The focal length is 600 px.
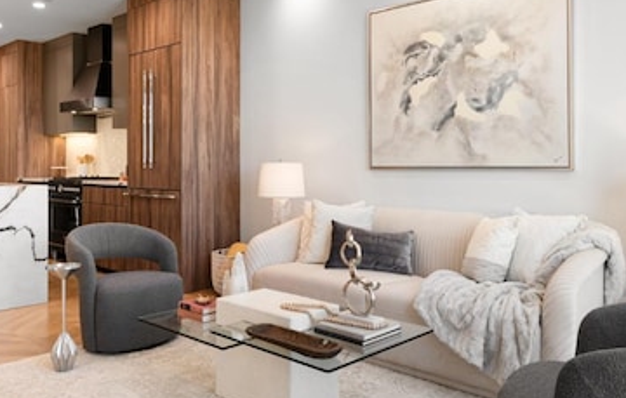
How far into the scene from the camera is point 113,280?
3.62m

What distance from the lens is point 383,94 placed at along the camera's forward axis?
15.0 feet

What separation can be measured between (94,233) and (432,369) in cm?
231

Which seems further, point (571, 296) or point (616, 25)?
point (616, 25)

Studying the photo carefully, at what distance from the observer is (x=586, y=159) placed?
3672 millimetres

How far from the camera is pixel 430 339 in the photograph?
317 cm

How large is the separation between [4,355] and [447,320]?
2.64m

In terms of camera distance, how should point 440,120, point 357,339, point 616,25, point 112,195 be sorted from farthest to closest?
point 112,195, point 440,120, point 616,25, point 357,339

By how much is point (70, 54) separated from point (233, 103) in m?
3.18

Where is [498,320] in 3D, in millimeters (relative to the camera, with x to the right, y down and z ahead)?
(874, 576, 2888)

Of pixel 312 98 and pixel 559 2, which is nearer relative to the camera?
pixel 559 2

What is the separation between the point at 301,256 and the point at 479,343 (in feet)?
5.50

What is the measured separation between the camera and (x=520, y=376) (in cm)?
207

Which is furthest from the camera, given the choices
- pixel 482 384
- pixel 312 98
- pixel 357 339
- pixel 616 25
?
pixel 312 98

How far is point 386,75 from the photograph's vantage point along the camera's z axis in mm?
4550

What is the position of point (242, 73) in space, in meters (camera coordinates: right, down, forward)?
(-0.68, -1.20, 5.67)

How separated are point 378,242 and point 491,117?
112cm

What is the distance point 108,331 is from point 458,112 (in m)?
2.70

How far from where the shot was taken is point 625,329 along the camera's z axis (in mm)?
2059

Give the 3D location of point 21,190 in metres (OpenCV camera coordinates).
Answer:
(-2.39, -0.07, 4.76)

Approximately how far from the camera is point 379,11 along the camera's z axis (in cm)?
459

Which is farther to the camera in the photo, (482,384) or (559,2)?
(559,2)

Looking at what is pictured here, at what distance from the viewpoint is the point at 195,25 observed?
530cm
